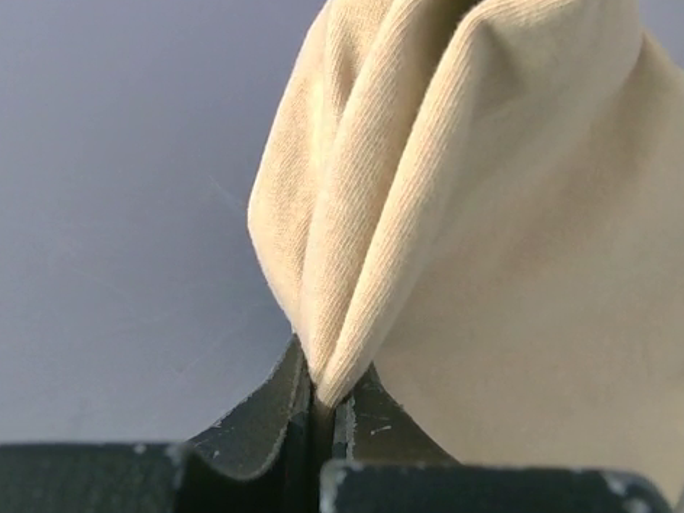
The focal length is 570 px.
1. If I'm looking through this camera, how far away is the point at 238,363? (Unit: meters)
0.402 meters
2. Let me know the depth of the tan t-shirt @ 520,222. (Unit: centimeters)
15.5 centimeters
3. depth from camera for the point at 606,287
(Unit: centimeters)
17.9 centimeters
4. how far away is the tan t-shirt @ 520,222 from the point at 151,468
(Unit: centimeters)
13.8 centimeters
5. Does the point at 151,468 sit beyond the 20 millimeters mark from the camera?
yes
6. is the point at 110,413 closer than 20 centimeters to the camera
no
